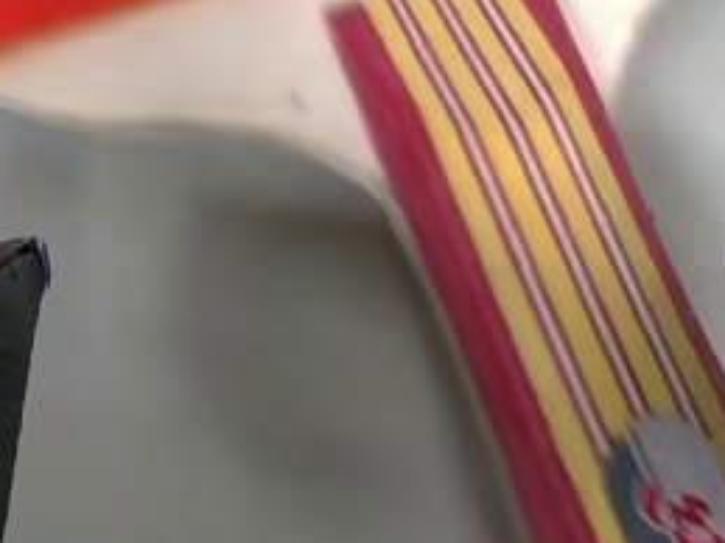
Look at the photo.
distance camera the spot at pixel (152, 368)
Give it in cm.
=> 12.7 centimeters, roughly.
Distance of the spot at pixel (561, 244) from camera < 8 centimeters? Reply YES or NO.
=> NO
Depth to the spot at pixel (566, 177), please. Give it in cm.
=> Its depth is about 12.7 centimeters.
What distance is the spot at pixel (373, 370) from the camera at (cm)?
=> 13.0 centimeters, roughly.
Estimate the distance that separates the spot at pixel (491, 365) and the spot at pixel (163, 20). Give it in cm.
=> Around 5.6 centimeters, point to point.
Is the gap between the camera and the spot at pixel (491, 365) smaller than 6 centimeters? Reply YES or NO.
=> NO
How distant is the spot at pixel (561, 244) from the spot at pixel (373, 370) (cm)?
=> About 2.6 centimeters apart.
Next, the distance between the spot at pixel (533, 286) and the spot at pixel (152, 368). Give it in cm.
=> Close to 4.4 centimeters.
